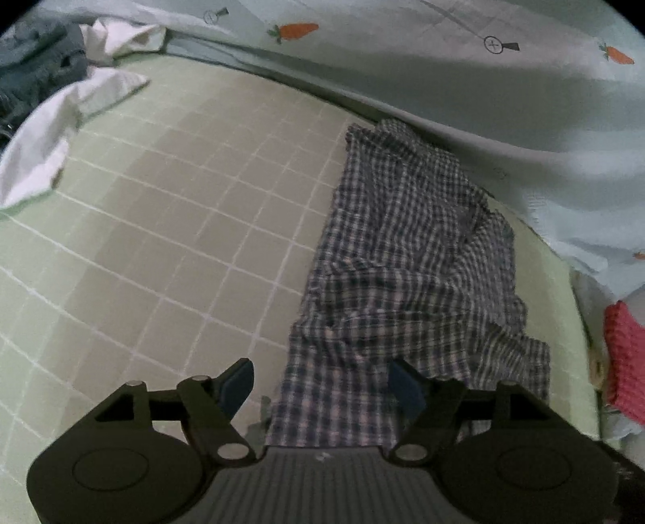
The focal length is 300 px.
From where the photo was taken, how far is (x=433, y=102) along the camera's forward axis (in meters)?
0.353

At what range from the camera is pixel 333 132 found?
0.368m

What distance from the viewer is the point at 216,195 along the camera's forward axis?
10.18 inches

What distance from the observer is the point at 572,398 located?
32.2 centimetres

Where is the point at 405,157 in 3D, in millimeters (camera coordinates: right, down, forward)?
(111, -186, 362)

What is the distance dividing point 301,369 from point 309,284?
2.74 inches

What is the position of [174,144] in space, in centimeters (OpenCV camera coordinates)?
(-16.1, -16.6, 26.9)

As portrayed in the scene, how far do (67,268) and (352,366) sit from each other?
0.242 m

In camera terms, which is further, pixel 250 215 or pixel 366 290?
pixel 250 215

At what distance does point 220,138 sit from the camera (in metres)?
0.294

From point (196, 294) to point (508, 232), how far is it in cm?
40.4

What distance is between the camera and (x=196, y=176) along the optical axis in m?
0.261

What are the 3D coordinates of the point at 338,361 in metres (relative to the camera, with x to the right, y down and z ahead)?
(0.011, 0.044, 0.206)

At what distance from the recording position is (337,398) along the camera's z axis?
194mm

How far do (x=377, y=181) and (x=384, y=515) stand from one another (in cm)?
32.0

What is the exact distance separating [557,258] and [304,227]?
0.540m

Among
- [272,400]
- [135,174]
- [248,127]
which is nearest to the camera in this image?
[272,400]

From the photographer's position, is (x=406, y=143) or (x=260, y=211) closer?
(x=260, y=211)

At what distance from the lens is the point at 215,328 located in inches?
8.20

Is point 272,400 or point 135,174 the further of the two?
point 135,174

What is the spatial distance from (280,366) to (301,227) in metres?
0.131

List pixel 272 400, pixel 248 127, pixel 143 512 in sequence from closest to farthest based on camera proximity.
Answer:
pixel 143 512
pixel 272 400
pixel 248 127

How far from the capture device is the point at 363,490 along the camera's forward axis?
0.049 metres
